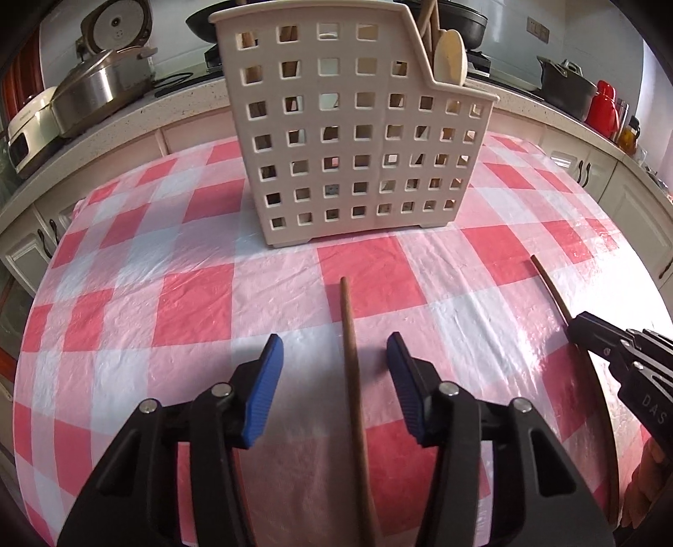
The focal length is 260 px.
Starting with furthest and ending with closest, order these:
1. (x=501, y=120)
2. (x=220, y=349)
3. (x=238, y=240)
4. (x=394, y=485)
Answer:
(x=501, y=120) > (x=238, y=240) > (x=220, y=349) > (x=394, y=485)

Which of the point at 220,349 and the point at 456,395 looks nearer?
the point at 456,395

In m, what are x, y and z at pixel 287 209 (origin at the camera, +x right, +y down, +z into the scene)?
(-0.028, -0.039, 0.148)

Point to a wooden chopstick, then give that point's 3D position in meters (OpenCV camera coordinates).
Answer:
(351, 378), at (0.008, 0.048, 0.116)

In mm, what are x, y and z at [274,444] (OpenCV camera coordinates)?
(-27, 76, 98)

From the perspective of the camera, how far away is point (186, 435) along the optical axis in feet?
0.201

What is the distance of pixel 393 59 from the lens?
0.085 m

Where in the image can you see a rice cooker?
[113, 33]

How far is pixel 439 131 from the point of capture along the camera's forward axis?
4.70 inches

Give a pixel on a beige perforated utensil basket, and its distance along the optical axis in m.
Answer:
(345, 147), 0.122 m

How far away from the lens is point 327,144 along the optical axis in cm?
12.0

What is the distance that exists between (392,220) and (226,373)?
0.455 ft

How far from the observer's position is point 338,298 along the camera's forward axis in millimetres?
147

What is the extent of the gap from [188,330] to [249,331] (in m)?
0.040

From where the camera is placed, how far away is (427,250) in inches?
6.67

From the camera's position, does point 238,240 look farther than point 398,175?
Yes

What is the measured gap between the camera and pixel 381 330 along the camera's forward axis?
13.4 centimetres

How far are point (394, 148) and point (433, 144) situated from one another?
24 millimetres

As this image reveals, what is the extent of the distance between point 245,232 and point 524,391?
21.2 centimetres

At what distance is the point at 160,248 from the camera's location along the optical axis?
0.177m
